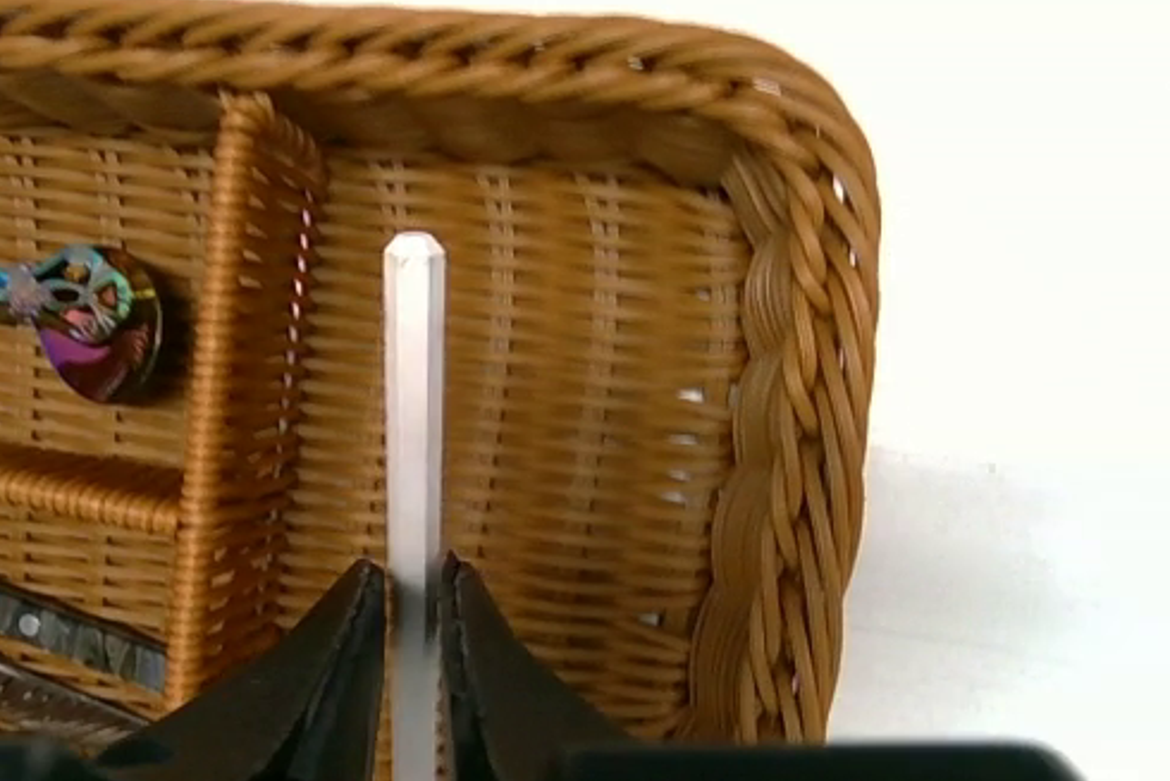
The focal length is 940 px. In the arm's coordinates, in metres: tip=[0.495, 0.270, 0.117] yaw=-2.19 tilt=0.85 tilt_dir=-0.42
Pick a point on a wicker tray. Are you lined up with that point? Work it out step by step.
Wicker tray: at (645, 194)
Where the gripper would land, going straight down: (412, 581)
Offset right in the picture: about 0.034 m
Offset up in the picture: about 0.080 m
Picture right, in the arm's axes = (cos(yaw), sin(yaw)) = (cos(-2.19), sin(-2.19)) = (-0.580, -0.814)
Picture up, in the arm's axes = (-sin(yaw), cos(yaw)) = (0.814, -0.580)
Move = offset right * picture right + offset up * picture up = 0.034 * (-0.580, -0.814) + 0.080 * (0.814, -0.580) = (0.045, -0.074) m
Goal = tip + move = (0.495, 0.270) + (0.045, -0.074) = (0.540, 0.196) m
Distance to move = sqrt(0.045^2 + (-0.074)^2) = 0.087 m
Lined up (within 0.02 m)? 0.087 >= 0.02, so no
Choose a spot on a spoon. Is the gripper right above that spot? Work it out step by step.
Spoon: at (87, 297)
Where the gripper would land, going straight down: (412, 581)
Offset right in the picture: about -0.108 m
Offset up in the picture: about 0.057 m
Picture right, in the arm's axes = (cos(yaw), sin(yaw)) = (cos(-2.19), sin(-2.19)) = (-0.580, -0.814)
Picture up, in the arm's axes = (-sin(yaw), cos(yaw)) = (0.814, -0.580)
Move = offset right * picture right + offset up * picture up = -0.108 * (-0.580, -0.814) + 0.057 * (0.814, -0.580) = (0.109, 0.055) m
Goal = tip + move = (0.495, 0.270) + (0.109, 0.055) = (0.604, 0.325) m
Distance to move = sqrt(0.109^2 + 0.055^2) = 0.122 m
Lined up (within 0.02 m)? 0.122 >= 0.02, so no
